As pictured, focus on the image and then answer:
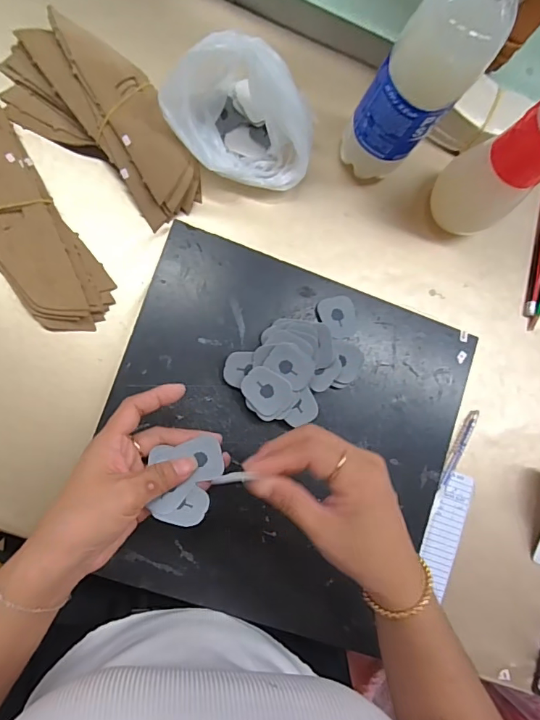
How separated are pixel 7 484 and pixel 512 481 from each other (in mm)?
471

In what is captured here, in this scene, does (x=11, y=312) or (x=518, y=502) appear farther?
(x=518, y=502)

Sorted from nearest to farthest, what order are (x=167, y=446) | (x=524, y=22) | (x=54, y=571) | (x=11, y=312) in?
(x=54, y=571), (x=167, y=446), (x=11, y=312), (x=524, y=22)

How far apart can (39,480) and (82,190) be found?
0.26 meters

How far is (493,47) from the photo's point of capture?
13.16 inches

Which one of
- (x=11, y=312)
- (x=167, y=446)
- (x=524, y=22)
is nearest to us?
(x=167, y=446)

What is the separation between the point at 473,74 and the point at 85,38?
0.31m

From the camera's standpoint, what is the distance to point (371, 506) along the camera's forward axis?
0.27m

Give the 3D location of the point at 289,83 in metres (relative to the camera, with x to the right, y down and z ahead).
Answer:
(0.014, -0.222, 0.395)

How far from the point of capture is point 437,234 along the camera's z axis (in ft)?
1.60

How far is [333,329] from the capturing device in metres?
0.42

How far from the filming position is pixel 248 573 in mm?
377

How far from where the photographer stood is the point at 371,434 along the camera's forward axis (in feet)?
1.37

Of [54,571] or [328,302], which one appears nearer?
[54,571]

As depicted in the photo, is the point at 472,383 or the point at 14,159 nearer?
the point at 14,159

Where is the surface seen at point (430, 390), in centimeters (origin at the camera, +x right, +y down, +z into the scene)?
(14.4, 3.0, 43.4)

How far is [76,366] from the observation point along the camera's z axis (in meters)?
0.39

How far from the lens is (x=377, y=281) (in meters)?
0.46

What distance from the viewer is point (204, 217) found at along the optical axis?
431 millimetres

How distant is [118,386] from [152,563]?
14.9 centimetres

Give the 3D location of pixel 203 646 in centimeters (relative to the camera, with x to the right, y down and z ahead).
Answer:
(-4.9, 21.2, 32.2)

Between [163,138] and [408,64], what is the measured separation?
0.19 meters

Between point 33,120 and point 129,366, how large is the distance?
233mm
